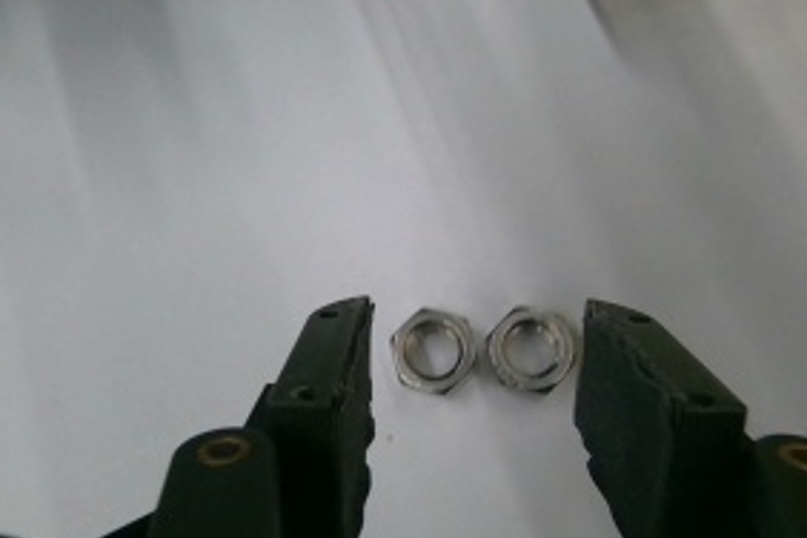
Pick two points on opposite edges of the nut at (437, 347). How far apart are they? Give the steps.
True size ≈ 2.3 cm
Opposite edges: (402, 382), (465, 320)
Apparent size = √((465 − 402)² + (382 − 320)²) = 88 px
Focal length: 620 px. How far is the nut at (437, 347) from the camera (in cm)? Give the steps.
Distance = focal length × true size ÷ apparent size = 620 × 2.3 ÷ 88 = 16.2 cm
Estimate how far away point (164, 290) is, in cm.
18.5
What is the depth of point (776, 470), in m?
0.062
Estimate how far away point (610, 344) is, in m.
0.085
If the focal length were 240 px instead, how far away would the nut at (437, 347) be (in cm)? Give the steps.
Distance = focal length × true size ÷ apparent size = 240 × 2.3 ÷ 88 = 6.3 cm
